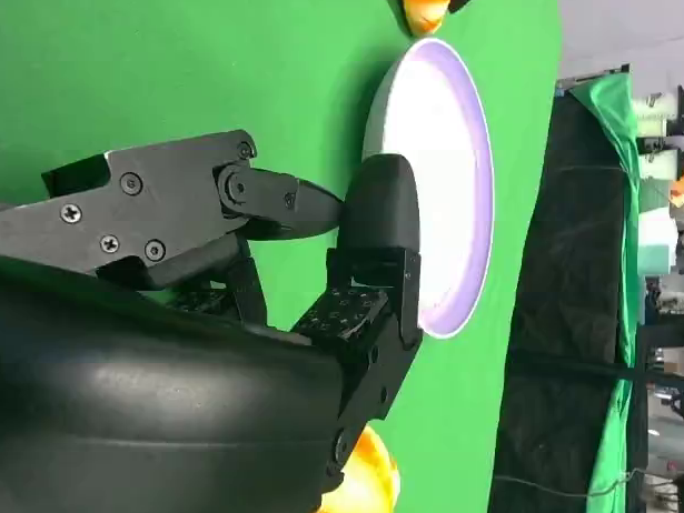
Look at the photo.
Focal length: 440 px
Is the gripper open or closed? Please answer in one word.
Closed

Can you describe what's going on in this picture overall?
A black robotic gripper reaches over a bright green surface next to a white dish with a pale purple rim. Orange and yellow objects sit partly in view above and below the dish. A black covering and a cluttered room can be seen off to the right.

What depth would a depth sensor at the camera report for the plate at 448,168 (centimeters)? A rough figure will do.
33 cm.

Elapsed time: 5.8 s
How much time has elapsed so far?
5.8 seconds

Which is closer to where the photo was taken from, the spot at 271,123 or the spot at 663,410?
The spot at 271,123.

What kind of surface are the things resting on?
A bright green tabletop

